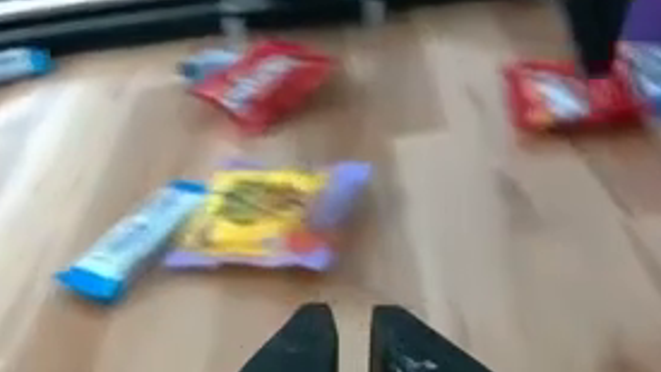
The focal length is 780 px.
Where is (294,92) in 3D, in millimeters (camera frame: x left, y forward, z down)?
(23, 477, -57)

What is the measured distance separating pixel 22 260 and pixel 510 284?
230 millimetres

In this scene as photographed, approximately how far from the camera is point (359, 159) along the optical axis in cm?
42.0

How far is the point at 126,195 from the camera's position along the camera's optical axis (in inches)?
16.36

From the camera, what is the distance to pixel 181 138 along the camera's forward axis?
46.6cm

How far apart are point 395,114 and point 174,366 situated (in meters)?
0.221

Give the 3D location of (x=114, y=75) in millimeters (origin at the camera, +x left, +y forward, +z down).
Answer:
(161, 570, -81)

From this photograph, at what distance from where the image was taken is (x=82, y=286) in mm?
337

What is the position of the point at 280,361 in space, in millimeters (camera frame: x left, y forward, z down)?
(6, 83, 19)

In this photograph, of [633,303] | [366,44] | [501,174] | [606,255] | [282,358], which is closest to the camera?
[282,358]

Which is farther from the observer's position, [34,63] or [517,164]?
[34,63]

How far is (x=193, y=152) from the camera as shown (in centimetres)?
44.9

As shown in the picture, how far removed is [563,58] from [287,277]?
261mm

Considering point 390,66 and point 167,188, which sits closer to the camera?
point 167,188

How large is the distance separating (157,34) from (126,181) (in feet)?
0.731

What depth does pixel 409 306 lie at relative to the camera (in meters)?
0.312

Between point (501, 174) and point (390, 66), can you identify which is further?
point (390, 66)

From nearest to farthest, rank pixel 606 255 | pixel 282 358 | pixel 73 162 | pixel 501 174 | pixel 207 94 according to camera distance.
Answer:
pixel 282 358, pixel 606 255, pixel 501 174, pixel 73 162, pixel 207 94

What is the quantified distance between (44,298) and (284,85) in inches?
7.92

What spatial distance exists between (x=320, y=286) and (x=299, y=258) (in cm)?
1.5

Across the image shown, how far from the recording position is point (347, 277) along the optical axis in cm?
33.4

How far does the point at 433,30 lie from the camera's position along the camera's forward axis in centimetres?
56.9

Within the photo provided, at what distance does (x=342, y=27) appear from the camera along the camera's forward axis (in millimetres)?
596
